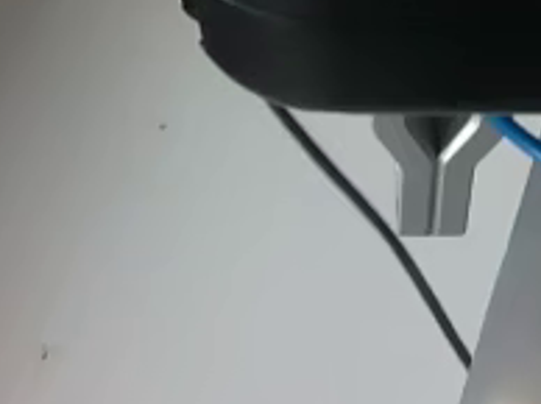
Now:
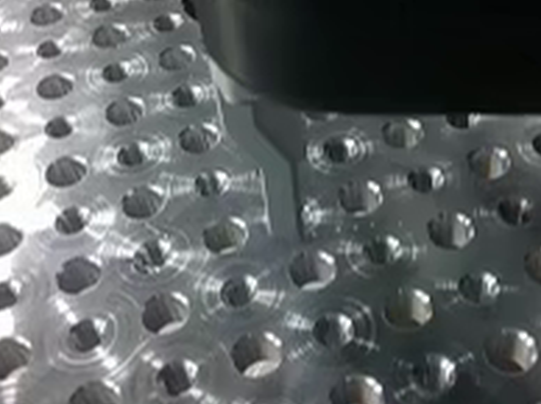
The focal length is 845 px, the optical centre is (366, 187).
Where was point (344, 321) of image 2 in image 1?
out of view
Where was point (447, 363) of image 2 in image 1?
out of view
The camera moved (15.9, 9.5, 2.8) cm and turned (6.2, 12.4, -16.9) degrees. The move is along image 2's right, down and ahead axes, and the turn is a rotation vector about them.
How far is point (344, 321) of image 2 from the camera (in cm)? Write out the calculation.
Same point in image 1: out of view, so can't triangulate
Estimated depth ≈ 15.4 cm
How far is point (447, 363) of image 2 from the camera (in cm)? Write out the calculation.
Same point in image 1: out of view, so can't triangulate
Estimated depth ≈ 14.8 cm
